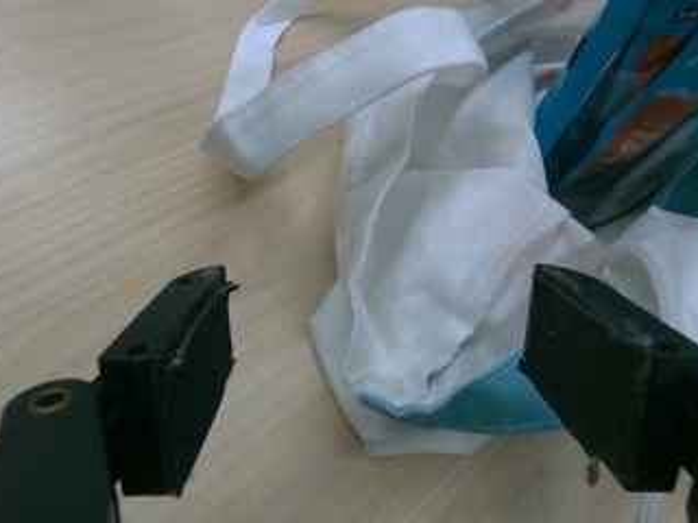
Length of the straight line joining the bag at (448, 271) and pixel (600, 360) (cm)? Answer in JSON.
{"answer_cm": 8.4}
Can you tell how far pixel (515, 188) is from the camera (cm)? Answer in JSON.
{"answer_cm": 16.2}
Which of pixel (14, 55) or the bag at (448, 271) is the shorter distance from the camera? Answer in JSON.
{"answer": "bag at (448, 271)"}
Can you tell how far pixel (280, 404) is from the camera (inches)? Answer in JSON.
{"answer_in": 6.7}
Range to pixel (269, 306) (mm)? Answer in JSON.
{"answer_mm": 193}
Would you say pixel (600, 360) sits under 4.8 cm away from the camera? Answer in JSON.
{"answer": false}
